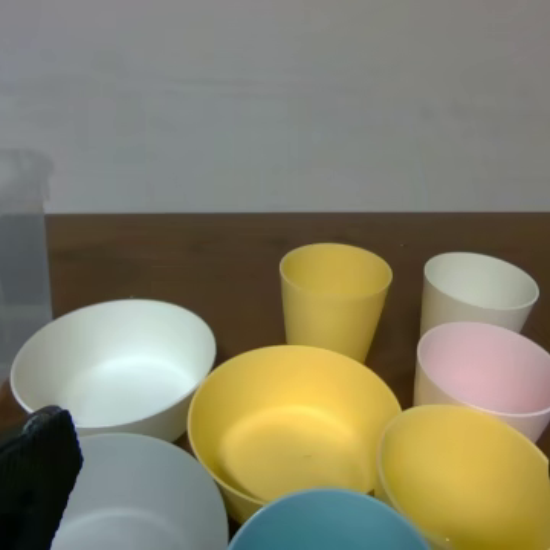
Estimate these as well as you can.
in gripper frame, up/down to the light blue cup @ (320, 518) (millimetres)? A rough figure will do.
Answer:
97 down
